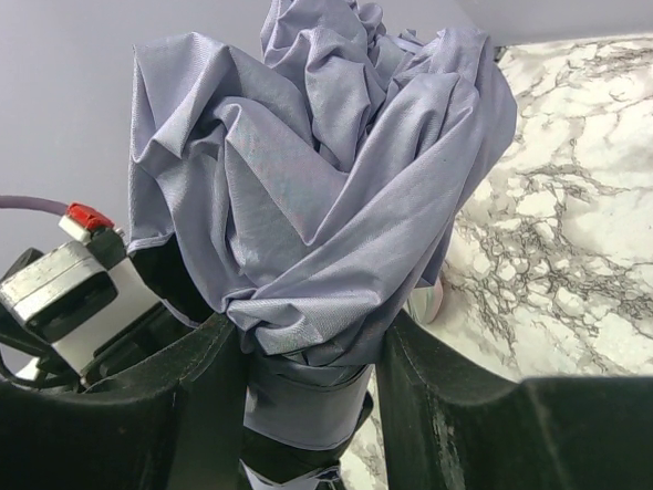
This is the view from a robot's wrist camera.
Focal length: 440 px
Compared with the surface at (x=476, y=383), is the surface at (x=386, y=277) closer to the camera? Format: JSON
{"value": false}

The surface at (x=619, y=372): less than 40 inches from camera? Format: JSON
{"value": true}

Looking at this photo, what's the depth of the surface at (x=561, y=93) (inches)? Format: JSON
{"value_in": 24.1}

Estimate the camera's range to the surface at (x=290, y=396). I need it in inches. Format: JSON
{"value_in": 5.0}

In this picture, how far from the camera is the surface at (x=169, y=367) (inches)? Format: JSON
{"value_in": 3.3}

